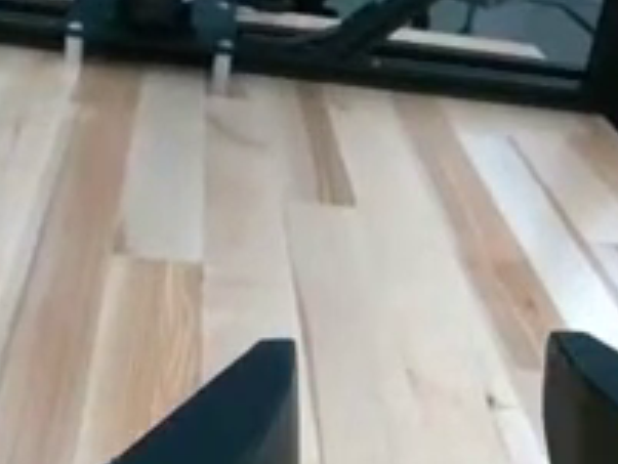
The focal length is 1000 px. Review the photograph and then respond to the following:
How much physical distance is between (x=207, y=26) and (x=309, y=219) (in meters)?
0.249

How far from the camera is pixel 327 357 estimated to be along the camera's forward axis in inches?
17.02

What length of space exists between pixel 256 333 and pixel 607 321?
0.183 m

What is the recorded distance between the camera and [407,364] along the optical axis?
43.9cm

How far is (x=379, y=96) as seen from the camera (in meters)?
0.757

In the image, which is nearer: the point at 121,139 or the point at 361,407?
the point at 361,407

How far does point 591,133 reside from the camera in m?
0.760

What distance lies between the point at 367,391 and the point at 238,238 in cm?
13.7

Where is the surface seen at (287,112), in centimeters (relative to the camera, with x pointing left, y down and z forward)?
(1.5, -8.4, 69.9)

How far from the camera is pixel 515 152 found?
0.698 meters

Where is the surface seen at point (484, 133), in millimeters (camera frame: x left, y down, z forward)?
(-128, -72, 722)

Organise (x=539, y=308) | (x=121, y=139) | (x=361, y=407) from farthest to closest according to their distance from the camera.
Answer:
1. (x=121, y=139)
2. (x=539, y=308)
3. (x=361, y=407)

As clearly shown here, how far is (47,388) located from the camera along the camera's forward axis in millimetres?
386

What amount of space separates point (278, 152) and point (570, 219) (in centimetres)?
18.6

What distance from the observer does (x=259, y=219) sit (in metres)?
0.542

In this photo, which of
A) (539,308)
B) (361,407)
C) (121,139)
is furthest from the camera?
(121,139)

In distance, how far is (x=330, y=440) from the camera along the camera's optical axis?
38.3 centimetres

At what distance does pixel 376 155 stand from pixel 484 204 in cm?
8.5

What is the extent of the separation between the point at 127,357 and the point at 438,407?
12.9cm

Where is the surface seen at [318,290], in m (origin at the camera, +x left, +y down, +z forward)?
(-0.005, 0.028, 0.484)

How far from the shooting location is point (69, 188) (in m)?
0.542
